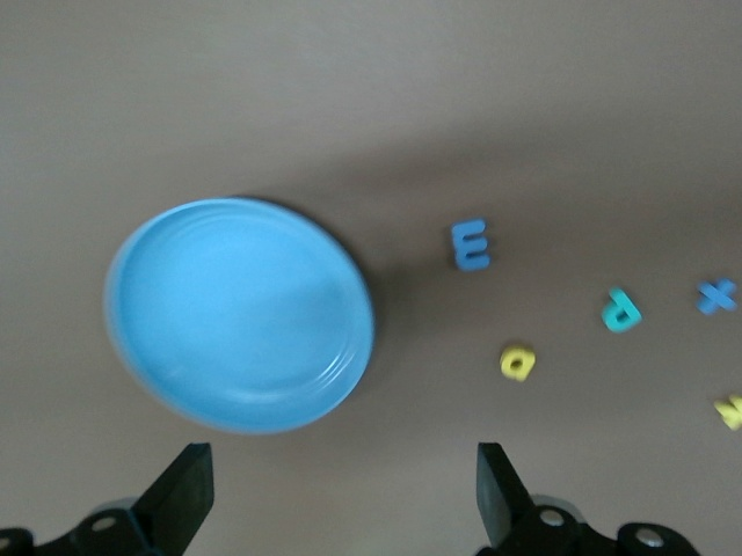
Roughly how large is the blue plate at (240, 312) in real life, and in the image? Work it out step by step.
Actual size ~ 19.9 cm
Edges: (107, 315), (372, 315)
Size in the image = 372 - 107 = 265 px
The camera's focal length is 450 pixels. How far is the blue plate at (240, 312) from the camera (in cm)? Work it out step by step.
Distance = focal length * actual size / size in the image = 450 * 19.9 / 265 = 33.8 cm
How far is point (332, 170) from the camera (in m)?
0.32
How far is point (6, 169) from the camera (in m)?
0.32
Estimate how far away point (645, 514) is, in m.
0.44
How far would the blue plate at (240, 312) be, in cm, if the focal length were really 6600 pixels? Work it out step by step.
Distance = focal length * actual size / size in the image = 6600 * 19.9 / 265 = 495.6 cm
